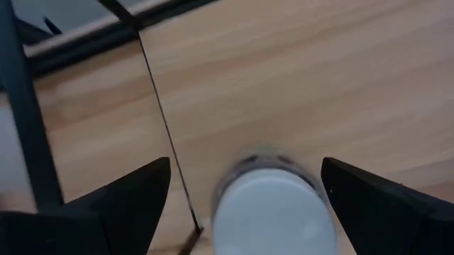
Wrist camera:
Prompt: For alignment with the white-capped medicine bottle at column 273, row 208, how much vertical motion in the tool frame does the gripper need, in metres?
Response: Just 0.003 m down.

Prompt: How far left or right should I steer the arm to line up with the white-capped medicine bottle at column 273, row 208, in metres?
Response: Probably 0.007 m right.

